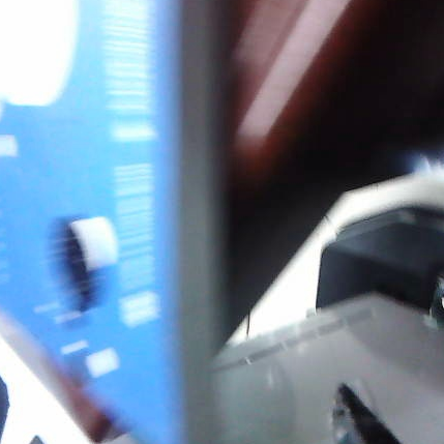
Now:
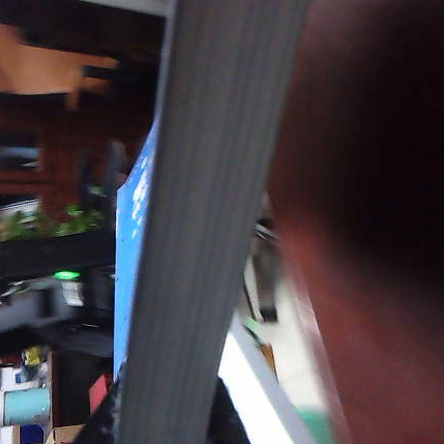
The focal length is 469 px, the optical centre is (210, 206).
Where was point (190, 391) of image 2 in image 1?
moved
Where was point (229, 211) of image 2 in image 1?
moved
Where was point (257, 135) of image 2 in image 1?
moved
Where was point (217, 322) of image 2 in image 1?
moved
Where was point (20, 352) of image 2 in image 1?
out of view
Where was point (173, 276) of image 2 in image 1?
moved
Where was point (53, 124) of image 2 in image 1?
out of view
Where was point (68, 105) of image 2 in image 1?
out of view
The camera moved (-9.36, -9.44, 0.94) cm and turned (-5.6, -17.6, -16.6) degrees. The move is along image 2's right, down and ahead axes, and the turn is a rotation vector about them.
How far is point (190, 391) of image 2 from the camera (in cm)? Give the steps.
Same point in image 1: it moved, so can't triangulate
Estimated depth ≈ 7.9 cm
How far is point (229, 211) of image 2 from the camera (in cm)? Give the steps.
Same point in image 1: it moved, so can't triangulate
Estimated depth ≈ 7.1 cm
